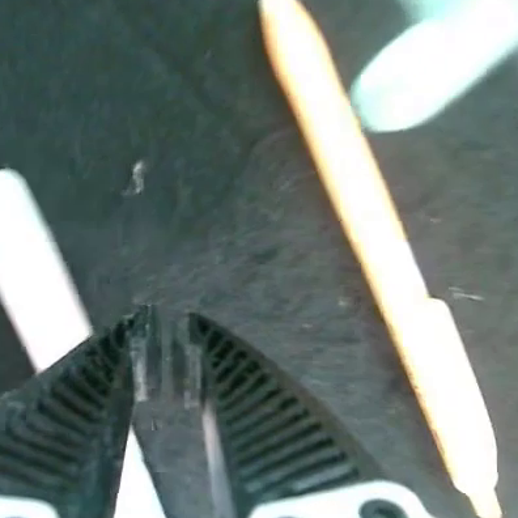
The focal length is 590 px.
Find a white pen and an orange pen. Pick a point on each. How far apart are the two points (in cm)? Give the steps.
White pen: pixel (24, 270), depth ≈ 15.2 cm
Orange pen: pixel (378, 229), depth ≈ 15.8 cm
Difference in the image plane ≈ 9.4 cm
Depth difference = 15.8 - 15.2 = 0.6 cm
Straight-line distance = √(difference in the image plane² + depth difference²) = √(9.4² + 0.6²) = 9.4 cm
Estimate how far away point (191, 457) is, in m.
0.16
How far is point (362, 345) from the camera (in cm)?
16.4
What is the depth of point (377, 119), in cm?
15.9
